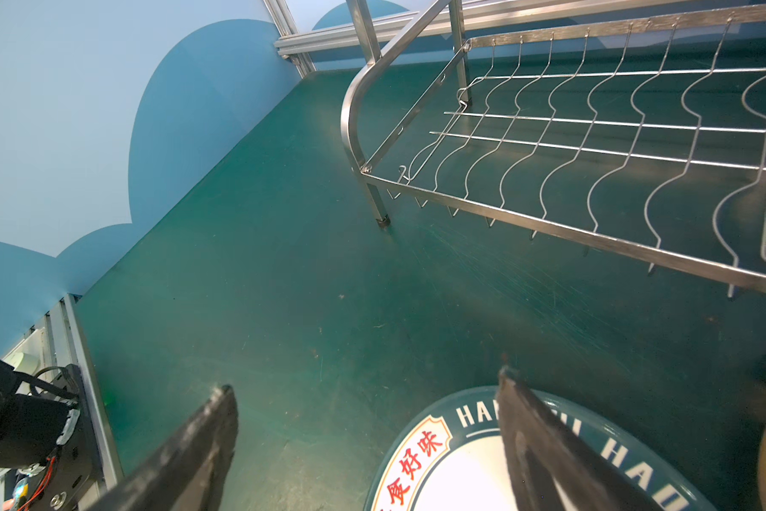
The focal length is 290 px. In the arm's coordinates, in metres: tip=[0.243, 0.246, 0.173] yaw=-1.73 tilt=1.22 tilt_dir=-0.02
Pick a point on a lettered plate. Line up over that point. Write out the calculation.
Lettered plate: pixel (457, 465)
Where the gripper would land: (437, 466)
Gap right in the image ≈ 0.013 m
Gap up in the image ≈ 0.000 m
Image right, in the arm's axes = (cos(yaw), sin(yaw)) = (cos(-1.73), sin(-1.73)) = (-0.159, -0.987)
Image up, in the arm's axes = (-sin(yaw), cos(yaw)) = (0.987, -0.159)
Move = gap right × image right + gap up × image up = 0.013 × (-0.159, -0.987) + 0.000 × (0.987, -0.159) = (-0.002, -0.013) m
New position = tip + move = (0.243, 0.246) + (-0.002, -0.013) = (0.241, 0.233) m
Distance to move = √((-0.002)² + (-0.013)²) = 0.013 m
Lined up already (within 0.02 m)? 0.013 < 0.02, so yes
